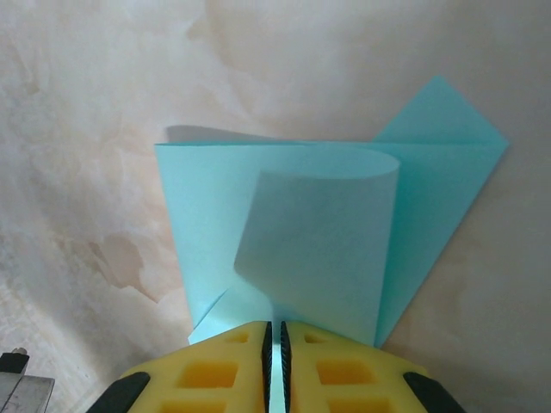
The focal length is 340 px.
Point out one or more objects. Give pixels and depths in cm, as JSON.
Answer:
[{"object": "paper", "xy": [318, 232], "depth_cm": 7.5}]

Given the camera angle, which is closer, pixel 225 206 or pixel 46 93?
pixel 225 206

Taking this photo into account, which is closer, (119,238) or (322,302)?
(322,302)

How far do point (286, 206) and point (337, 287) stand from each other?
2.2 centimetres

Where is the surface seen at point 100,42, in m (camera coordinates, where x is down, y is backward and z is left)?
(-0.050, -0.100, 0.053)

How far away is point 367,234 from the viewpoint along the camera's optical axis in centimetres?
6.8

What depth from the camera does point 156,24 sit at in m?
0.085

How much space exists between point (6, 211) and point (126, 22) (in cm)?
17.2

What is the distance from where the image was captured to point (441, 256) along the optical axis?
2.51 inches

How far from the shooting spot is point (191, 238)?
4.05 inches

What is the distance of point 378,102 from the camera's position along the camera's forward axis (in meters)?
0.061

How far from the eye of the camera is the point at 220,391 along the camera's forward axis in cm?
5.9

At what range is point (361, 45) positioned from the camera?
6.0cm

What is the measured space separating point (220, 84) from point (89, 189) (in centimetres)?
8.4

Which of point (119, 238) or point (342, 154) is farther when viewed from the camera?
point (119, 238)

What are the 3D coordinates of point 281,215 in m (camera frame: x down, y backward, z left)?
(0.001, -0.079, -0.001)

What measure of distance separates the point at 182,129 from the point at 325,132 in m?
0.043

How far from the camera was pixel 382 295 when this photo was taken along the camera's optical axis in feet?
0.238
